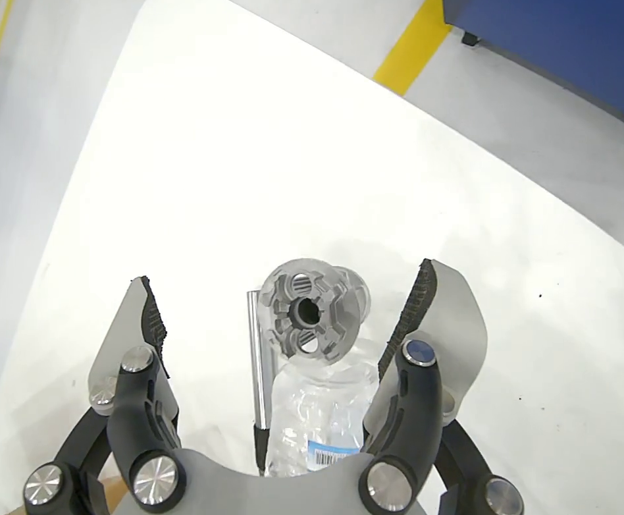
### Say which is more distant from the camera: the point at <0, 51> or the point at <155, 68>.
point at <0, 51>

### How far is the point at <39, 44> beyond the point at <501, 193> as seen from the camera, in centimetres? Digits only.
127.5

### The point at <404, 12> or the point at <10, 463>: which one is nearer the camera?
point at <10, 463>

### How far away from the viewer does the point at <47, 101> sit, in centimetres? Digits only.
143.4

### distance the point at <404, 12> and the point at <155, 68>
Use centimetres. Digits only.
75.3

